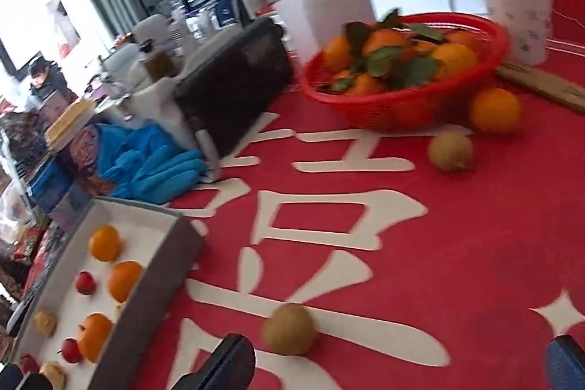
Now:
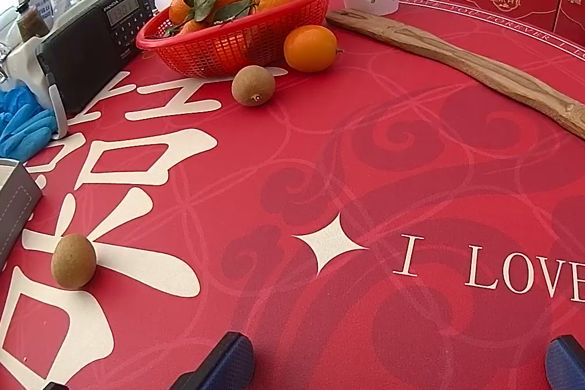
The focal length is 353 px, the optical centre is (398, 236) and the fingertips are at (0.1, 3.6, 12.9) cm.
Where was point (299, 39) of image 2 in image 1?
[489, 102]
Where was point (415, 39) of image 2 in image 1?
[584, 100]
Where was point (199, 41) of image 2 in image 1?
[392, 102]
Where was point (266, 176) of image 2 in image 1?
[492, 249]
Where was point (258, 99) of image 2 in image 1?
[463, 167]
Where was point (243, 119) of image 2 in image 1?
[445, 184]
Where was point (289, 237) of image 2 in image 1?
[526, 309]
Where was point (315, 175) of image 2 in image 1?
[537, 249]
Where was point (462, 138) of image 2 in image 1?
out of view
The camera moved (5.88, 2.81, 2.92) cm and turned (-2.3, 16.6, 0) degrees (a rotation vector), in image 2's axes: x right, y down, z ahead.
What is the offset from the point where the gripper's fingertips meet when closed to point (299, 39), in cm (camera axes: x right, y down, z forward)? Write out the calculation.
In image 1: (489, 102)
Lens distortion: too large to triangulate
Estimated depth ≈ 19.2 cm
Right of the camera ≈ -6.2 cm
Down from the camera ≈ -12.4 cm
From the fingertips = (right, down, depth) - fingertips = (-6.2, -12.4, 19.2) - (0.1, 3.6, 12.9) = (-6.3, -16.0, 6.3) cm
Would the fingertips close on that exact spot? no
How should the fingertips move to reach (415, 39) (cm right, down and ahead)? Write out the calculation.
In image 1: (584, 100)
Lens distortion: large, but it has little effect on this depth
With the camera's turn undone = (584, 100) rotated by (2.3, -16.6, 0) degrees = (470, 98)
Parallax in y = 98 - 39 = 59 px
Pixels from centre = 98 - 236 = -138 px
Depth = (focal length * move down - pixels from centre * move ahead) / parallax = (353 * 2.81 - (-138) * 2.92) / 59 = (991.93 - (-402.96)) / 59 = 1394.89 / 59 = 23.6 cm
Right of the camera ≈ 1.3 cm
Down from the camera ≈ -14.7 cm
From the fingertips = (right, down, depth) - fingertips = (1.3, -14.7, 23.6) - (0.1, 3.6, 12.9) = (1.2, -18.3, 10.7) cm
Would the fingertips close on that exact spot? no
